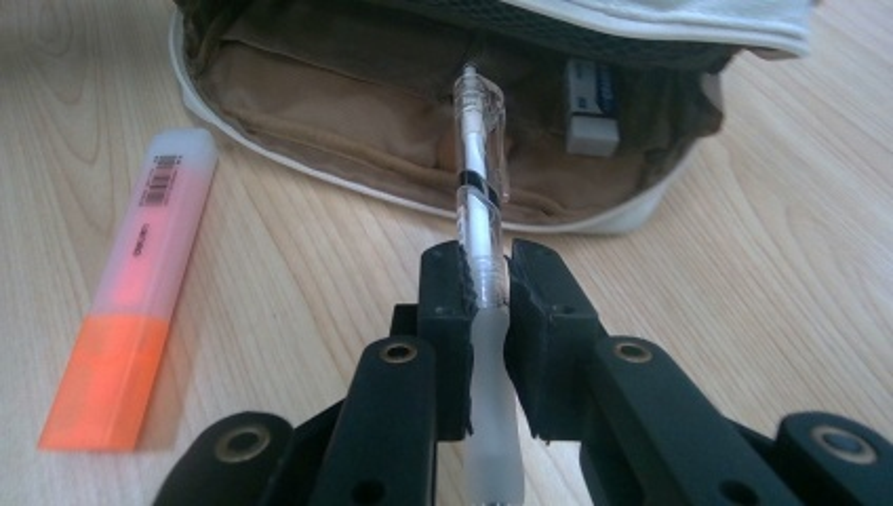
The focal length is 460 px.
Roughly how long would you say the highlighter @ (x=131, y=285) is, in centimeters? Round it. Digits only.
12
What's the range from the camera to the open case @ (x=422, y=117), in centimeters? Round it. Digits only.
18
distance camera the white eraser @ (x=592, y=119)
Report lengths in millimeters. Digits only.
167
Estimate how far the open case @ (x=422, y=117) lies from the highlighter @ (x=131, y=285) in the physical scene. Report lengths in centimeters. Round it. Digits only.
12
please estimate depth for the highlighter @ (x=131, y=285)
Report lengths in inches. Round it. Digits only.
6
